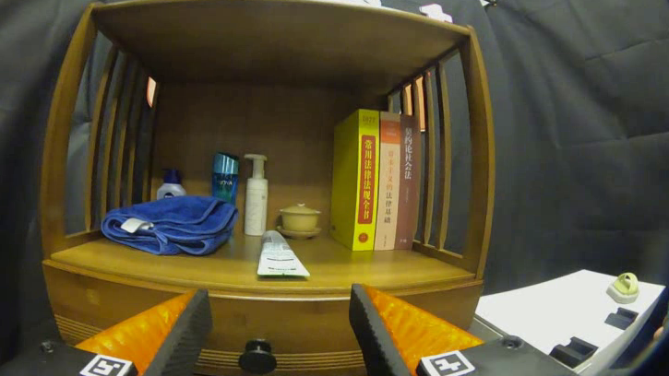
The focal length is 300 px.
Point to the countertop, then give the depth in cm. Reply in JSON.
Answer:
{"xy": [330, 269], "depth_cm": 38.6}

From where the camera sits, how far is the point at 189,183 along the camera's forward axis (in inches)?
23.23

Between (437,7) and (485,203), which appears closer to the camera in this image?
(485,203)

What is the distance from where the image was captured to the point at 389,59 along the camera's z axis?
1.550 ft

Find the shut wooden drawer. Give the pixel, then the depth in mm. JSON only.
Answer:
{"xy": [284, 334], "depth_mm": 275}

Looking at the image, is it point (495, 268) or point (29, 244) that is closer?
point (29, 244)

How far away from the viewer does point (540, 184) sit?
4.170ft

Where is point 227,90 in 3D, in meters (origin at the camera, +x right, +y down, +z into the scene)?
(-0.228, -0.245, 0.599)

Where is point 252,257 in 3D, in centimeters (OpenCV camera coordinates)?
(-11.3, 11.4, 40.5)

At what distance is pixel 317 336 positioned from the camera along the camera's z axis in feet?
0.931

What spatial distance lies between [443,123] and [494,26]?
1453mm

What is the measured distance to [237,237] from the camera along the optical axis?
1.806 ft

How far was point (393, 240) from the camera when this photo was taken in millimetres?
526

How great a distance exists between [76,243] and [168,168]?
0.315 m

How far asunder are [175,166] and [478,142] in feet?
1.879

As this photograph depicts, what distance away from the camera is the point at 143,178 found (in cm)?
53.0

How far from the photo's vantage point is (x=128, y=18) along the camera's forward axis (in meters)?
0.287

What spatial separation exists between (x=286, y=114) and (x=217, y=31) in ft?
0.935

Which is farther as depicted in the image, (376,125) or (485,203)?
(376,125)
